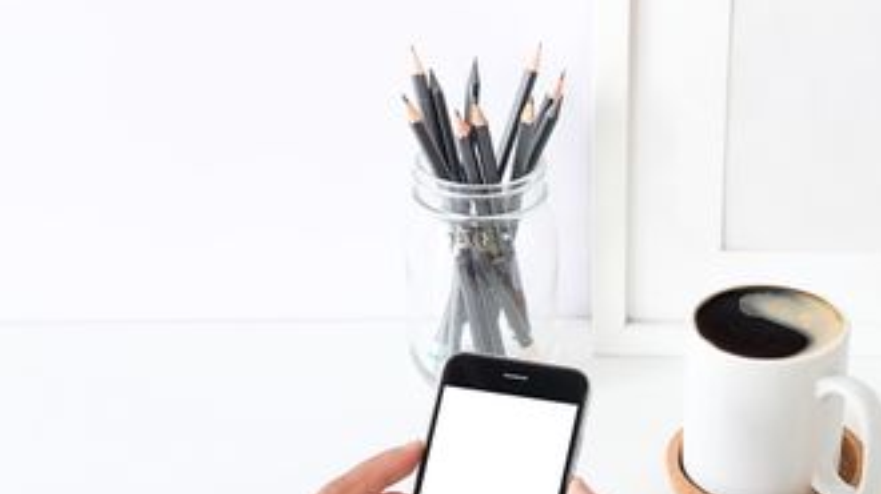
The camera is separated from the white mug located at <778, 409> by one hundred thirty-five centimetres.
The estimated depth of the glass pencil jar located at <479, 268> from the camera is one hundred forty-four centimetres.
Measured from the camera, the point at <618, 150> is one hundred forty-seven centimetres away.
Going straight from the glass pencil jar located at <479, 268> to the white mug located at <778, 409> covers nineteen centimetres.
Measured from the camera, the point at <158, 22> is one hundred forty-seven centimetres away.
